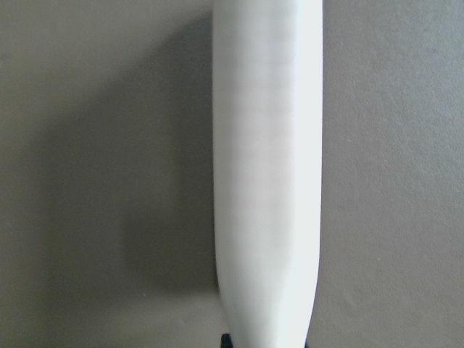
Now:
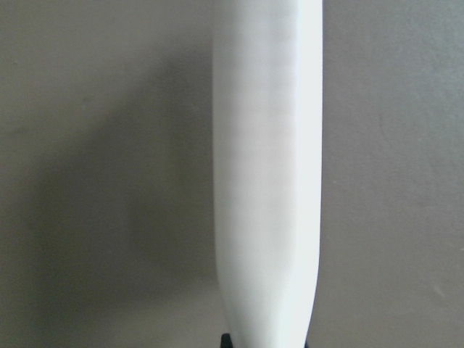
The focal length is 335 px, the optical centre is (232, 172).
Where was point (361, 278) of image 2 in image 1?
hidden
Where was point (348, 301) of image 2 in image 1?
hidden
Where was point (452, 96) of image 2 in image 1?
[387, 99]
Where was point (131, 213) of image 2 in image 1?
[40, 186]
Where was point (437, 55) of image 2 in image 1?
[376, 55]
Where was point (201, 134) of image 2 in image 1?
[124, 109]
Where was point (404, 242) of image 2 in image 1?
[324, 245]
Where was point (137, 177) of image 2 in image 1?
[50, 148]
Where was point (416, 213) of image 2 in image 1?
[338, 216]
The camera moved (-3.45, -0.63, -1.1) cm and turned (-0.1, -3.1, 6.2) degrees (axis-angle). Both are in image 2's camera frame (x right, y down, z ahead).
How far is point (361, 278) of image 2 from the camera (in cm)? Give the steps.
In image 1: hidden, so can't triangulate
Estimated depth ≈ 19.3 cm
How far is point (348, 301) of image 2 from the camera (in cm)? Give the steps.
In image 1: hidden, so can't triangulate
Estimated depth ≈ 19.4 cm
